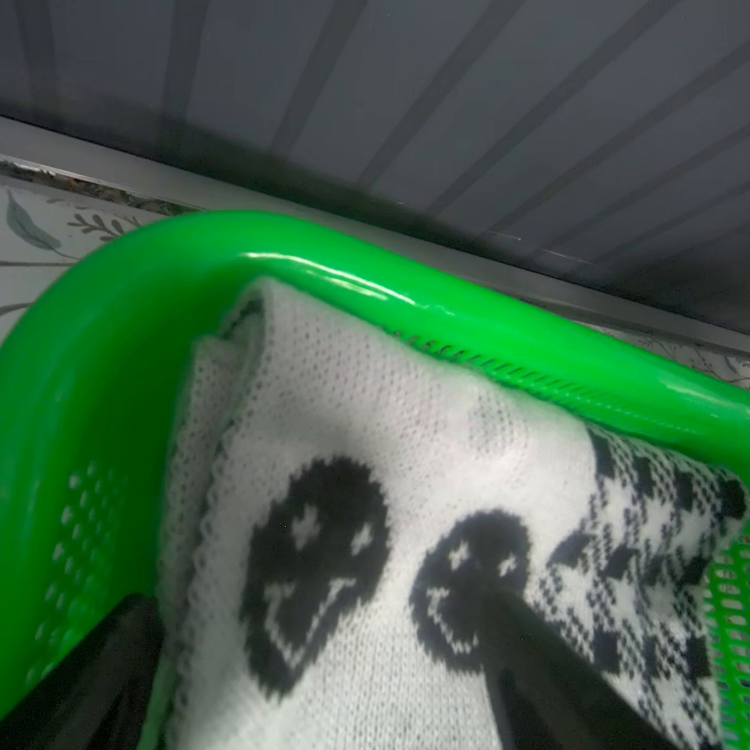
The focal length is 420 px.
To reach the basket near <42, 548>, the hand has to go left.
